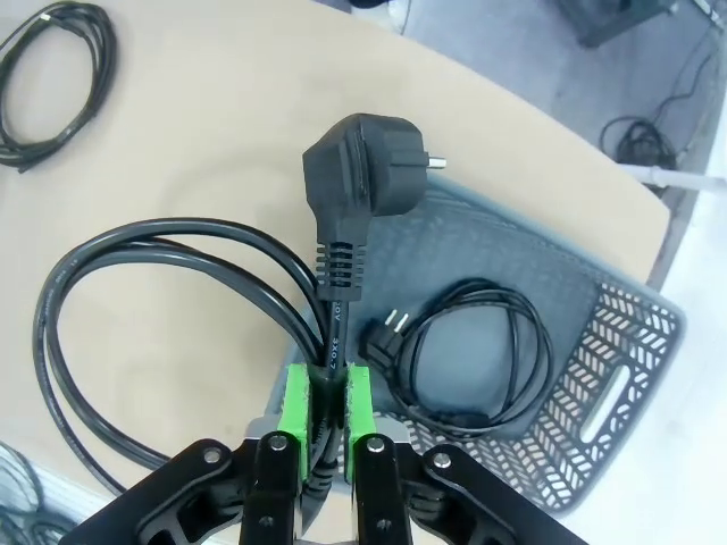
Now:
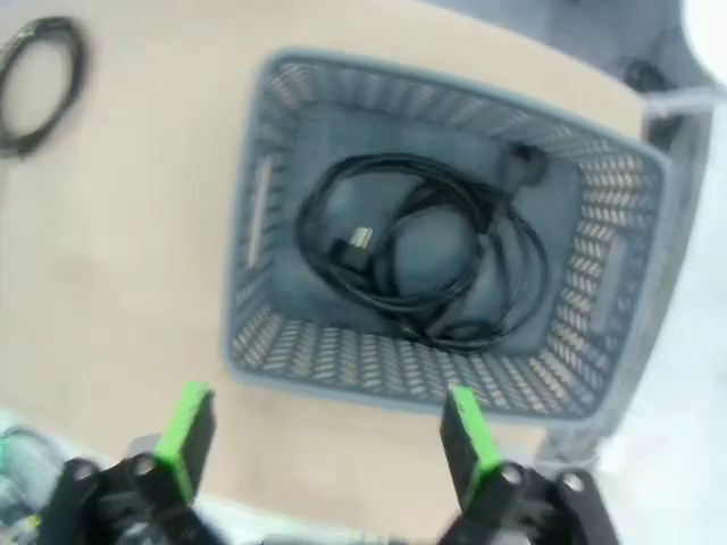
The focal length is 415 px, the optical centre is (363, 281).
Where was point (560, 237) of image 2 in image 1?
[567, 342]
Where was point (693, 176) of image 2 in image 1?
[670, 240]
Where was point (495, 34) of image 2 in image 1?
[558, 141]
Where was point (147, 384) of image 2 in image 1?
[143, 428]
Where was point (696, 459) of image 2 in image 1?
[630, 507]
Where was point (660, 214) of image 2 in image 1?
[668, 359]
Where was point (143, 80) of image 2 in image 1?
[178, 112]
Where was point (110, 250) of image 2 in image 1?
[118, 294]
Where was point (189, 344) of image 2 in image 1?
[195, 400]
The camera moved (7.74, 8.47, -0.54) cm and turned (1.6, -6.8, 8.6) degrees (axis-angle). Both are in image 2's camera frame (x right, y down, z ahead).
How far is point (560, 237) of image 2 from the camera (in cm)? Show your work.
In image 1: (567, 342)
Lens distortion: too large to triangulate
Estimated depth ≈ 38.0 cm
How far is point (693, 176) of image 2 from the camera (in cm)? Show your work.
In image 1: (670, 240)
Lens distortion: too large to triangulate
Estimated depth ≈ 122.2 cm
